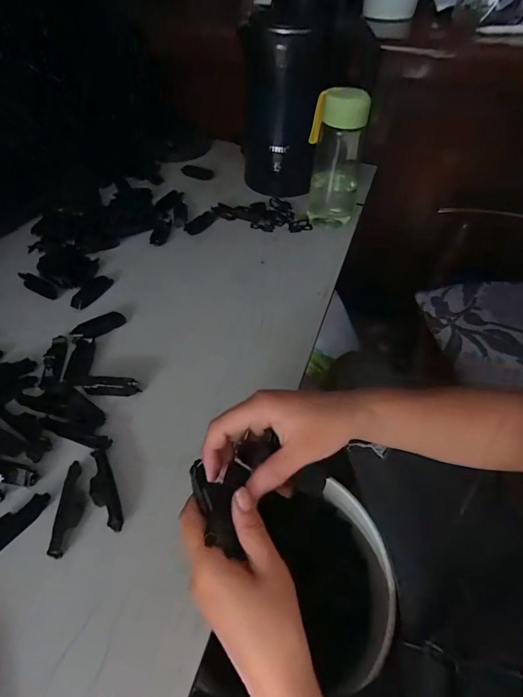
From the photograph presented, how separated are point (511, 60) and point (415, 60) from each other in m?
0.17

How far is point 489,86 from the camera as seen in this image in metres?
0.69

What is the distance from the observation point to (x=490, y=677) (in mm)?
312

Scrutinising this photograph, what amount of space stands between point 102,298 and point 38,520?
291 mm

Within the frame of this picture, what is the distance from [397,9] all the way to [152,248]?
77.5 cm

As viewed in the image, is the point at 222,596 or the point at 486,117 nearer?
the point at 222,596

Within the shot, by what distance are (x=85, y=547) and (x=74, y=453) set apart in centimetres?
9.1

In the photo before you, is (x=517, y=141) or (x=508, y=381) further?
(x=517, y=141)

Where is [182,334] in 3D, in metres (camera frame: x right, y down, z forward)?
(-0.101, -0.018, 0.477)

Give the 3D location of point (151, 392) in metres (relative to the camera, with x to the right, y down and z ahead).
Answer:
(-0.125, 0.050, 0.422)

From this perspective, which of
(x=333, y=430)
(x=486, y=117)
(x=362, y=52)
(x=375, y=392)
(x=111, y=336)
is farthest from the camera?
(x=486, y=117)

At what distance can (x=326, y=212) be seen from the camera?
659 mm

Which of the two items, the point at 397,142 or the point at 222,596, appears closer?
the point at 222,596

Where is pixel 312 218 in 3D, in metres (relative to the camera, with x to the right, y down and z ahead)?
(0.090, -0.231, 0.659)

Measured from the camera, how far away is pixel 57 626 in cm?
28.7

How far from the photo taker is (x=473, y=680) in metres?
0.32

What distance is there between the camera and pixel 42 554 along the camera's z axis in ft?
1.03

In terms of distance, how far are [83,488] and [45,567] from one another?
0.07m

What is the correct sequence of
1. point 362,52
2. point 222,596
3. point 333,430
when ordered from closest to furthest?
point 222,596 → point 333,430 → point 362,52

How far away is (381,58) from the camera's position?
630 millimetres

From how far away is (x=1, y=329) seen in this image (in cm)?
48.1

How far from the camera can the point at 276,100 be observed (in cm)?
68.1

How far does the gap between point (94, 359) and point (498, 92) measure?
2.811 feet
